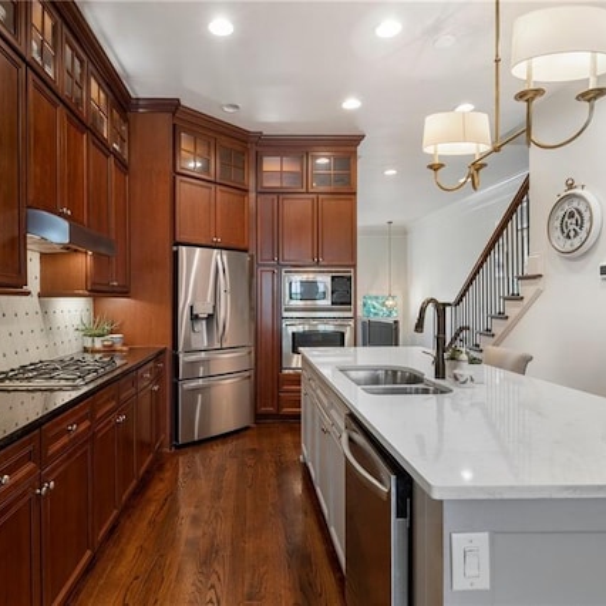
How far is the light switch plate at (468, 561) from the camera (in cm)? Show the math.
Edge pixels: (470, 532), (470, 590)
Physical size ~ 13.0 cm
Apparent size = 590 - 532 = 58 px
Focal length ~ 450 px
Depth = focal length * physical size / apparent size = 450 * 13.0 / 58 = 100.9 cm
